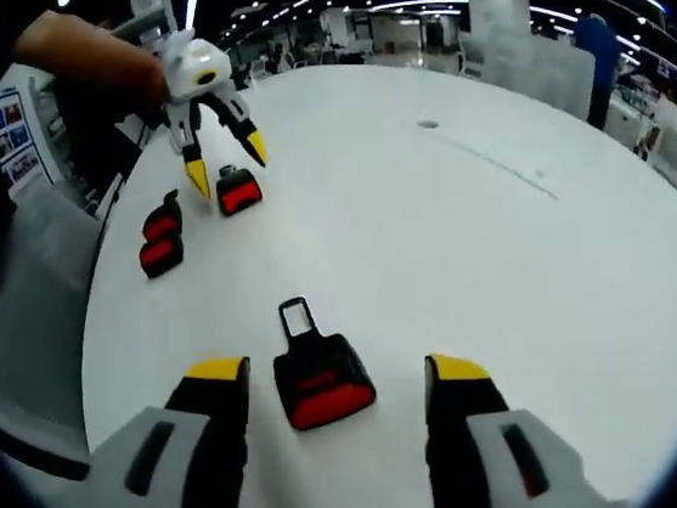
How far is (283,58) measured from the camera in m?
4.268

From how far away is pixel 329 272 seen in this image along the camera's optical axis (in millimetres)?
206

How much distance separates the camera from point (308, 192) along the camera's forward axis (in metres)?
0.290

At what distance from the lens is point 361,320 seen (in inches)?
6.82

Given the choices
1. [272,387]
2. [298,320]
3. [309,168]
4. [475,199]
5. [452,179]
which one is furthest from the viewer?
[309,168]

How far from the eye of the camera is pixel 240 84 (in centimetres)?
119.6

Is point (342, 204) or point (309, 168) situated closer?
point (342, 204)

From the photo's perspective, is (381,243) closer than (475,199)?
Yes

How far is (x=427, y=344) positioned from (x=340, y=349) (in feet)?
0.192

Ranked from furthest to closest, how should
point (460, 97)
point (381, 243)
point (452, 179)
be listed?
point (460, 97)
point (452, 179)
point (381, 243)

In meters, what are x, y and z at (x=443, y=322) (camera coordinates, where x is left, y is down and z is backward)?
(-0.072, 0.047, -0.161)

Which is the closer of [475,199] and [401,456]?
[401,456]

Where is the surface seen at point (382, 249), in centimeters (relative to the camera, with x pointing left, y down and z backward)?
(-3.7, -0.3, -21.4)

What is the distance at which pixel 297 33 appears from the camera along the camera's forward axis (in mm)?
4201

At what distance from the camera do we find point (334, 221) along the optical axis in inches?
9.77

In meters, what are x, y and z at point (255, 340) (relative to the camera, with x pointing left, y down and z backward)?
(0.059, 0.063, -0.172)

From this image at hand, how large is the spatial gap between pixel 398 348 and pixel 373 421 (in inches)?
1.97

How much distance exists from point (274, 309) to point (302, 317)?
0.025m

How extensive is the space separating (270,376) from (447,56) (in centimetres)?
602.1

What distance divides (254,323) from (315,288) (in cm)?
5.4

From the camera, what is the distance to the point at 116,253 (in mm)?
282

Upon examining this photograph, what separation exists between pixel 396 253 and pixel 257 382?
0.478 feet

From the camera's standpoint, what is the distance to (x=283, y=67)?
432.7cm
